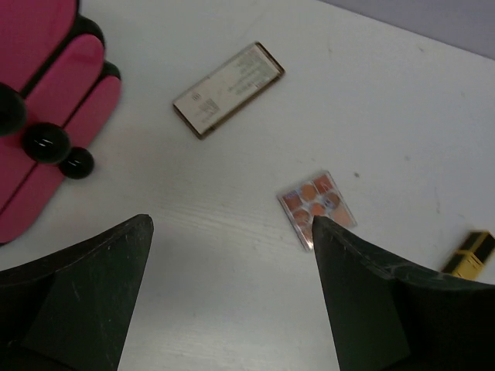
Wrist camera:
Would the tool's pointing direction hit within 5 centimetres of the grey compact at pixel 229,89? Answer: no
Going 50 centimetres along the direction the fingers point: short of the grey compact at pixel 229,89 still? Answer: no
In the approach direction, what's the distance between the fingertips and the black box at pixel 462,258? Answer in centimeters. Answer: 8 centimetres
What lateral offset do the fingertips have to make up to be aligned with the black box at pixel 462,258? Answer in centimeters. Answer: 26 centimetres right
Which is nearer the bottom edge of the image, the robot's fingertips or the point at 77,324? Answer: the point at 77,324
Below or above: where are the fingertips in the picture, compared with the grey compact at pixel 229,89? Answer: below
